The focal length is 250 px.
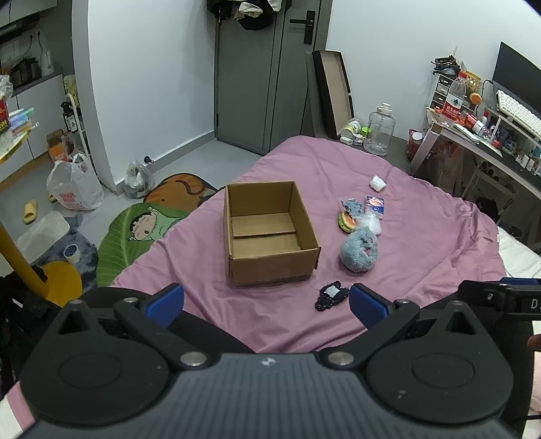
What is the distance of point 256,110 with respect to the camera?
156.9cm

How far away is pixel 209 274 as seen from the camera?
46.9cm

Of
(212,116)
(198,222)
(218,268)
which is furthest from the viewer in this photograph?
(212,116)

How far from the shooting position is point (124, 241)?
1.06 meters

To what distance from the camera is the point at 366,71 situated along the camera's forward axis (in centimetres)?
106.7

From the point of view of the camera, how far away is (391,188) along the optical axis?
727mm

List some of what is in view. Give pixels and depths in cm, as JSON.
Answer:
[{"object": "grey door", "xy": [271, 74], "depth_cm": 135.7}, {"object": "bed", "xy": [423, 216], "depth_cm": 63.7}]

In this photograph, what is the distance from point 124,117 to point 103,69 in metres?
0.32

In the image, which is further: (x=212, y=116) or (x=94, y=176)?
(x=212, y=116)

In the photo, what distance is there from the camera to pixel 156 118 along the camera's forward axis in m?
1.33

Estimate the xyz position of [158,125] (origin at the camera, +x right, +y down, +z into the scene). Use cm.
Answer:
(-67.7, -61.8, 136.1)

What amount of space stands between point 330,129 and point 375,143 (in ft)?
0.69

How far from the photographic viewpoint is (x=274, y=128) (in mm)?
1581

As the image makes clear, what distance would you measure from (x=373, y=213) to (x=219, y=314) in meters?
0.42

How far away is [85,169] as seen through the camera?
3.372 feet

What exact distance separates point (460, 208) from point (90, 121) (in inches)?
68.30

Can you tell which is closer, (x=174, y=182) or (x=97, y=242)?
(x=97, y=242)

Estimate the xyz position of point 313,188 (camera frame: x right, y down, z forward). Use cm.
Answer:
(12.7, -10.2, 69.1)
